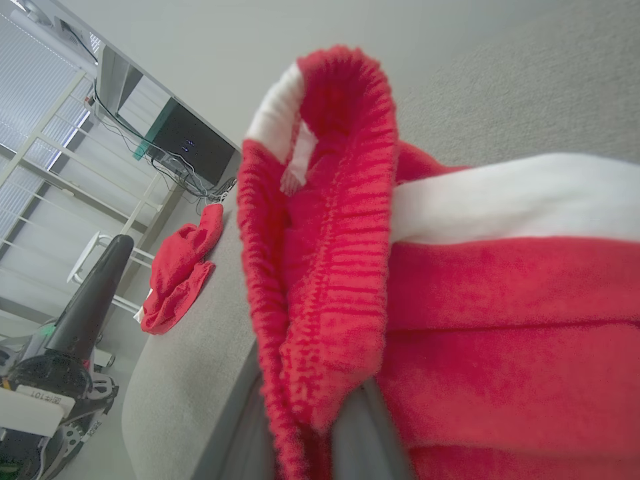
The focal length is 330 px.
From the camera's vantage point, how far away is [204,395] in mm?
280

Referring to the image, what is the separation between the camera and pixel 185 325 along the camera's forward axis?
0.398m

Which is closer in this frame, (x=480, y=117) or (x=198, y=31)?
(x=480, y=117)

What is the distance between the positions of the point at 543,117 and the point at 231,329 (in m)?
0.281

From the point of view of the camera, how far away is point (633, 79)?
0.549 ft

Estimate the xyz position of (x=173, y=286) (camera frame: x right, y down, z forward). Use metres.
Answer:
(-0.197, 0.062, 0.427)

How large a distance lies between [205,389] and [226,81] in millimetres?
844

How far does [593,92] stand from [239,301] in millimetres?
299

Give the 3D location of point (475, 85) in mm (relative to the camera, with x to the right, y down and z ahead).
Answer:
(115, -115, 259)

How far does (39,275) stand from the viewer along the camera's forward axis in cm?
246.6

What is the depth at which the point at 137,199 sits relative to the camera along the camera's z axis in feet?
9.298

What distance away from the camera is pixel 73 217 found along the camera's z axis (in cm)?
257.9

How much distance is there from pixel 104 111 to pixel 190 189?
761 millimetres

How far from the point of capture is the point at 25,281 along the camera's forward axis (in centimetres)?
241.6

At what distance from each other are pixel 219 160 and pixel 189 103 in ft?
3.921

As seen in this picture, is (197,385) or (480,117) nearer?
(480,117)

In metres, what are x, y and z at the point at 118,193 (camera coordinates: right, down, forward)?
(-1.730, -0.404, 2.748)

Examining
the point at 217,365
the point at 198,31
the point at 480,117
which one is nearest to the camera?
the point at 480,117

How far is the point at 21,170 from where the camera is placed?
2354 millimetres

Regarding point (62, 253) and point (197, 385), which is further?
point (62, 253)

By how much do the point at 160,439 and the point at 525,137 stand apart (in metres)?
0.395

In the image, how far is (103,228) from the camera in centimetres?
260.6

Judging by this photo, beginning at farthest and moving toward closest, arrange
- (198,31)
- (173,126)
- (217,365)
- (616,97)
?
(173,126), (198,31), (217,365), (616,97)
